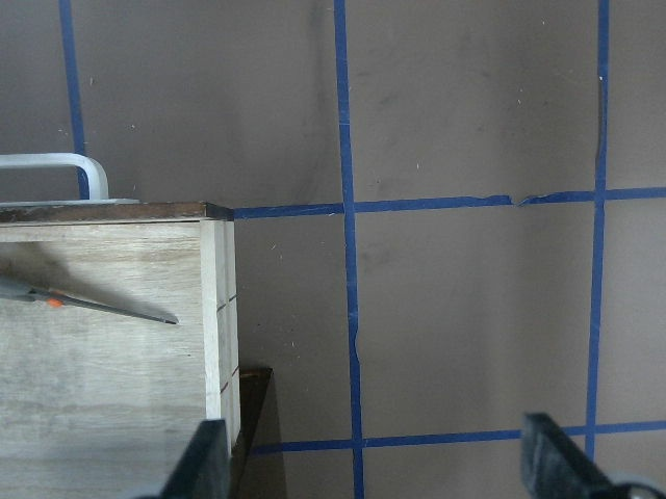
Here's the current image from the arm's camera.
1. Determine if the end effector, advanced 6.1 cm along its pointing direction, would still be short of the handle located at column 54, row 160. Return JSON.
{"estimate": true}
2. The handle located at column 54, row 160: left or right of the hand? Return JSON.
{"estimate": "left"}
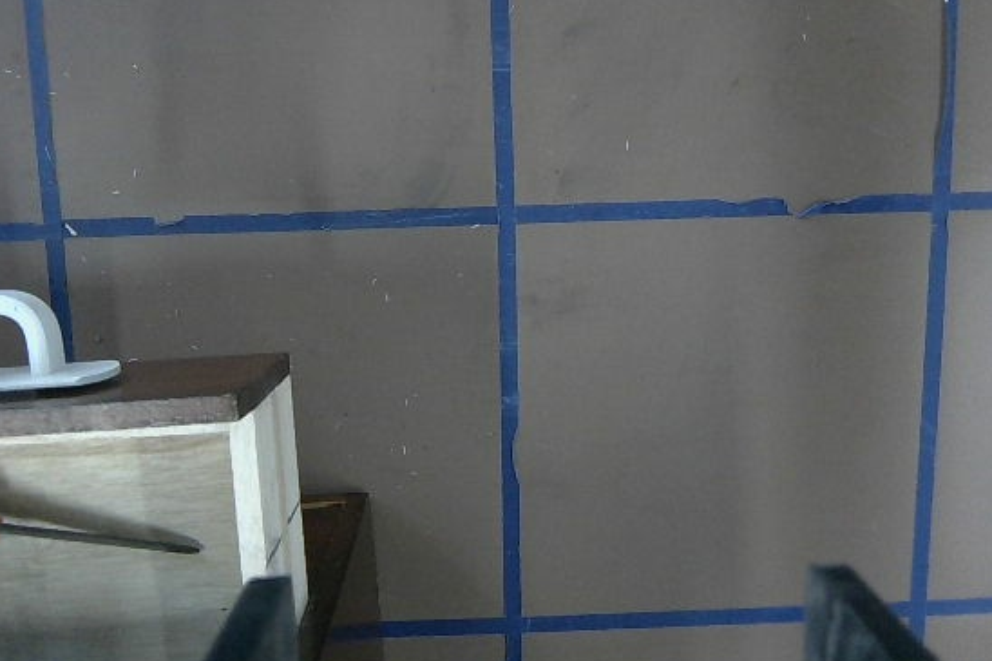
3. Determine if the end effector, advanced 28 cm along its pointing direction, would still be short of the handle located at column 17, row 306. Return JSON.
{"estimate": false}
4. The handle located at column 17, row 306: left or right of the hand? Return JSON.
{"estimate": "left"}
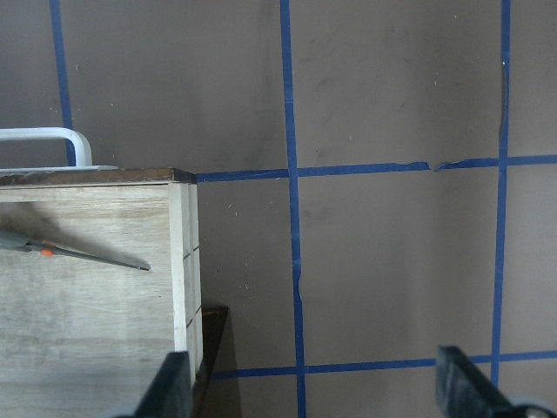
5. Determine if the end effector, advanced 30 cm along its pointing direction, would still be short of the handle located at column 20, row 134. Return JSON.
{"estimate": false}
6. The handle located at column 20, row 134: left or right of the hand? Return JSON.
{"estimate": "left"}
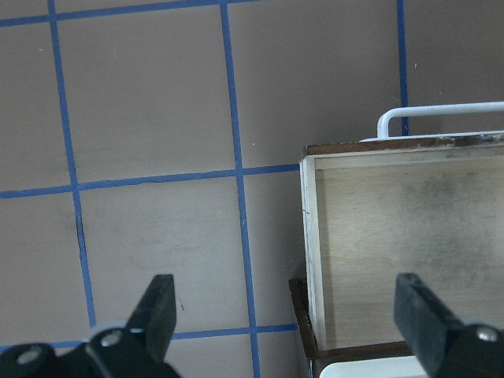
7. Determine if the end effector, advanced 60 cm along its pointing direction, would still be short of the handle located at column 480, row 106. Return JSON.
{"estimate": false}
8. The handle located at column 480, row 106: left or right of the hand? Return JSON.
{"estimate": "right"}
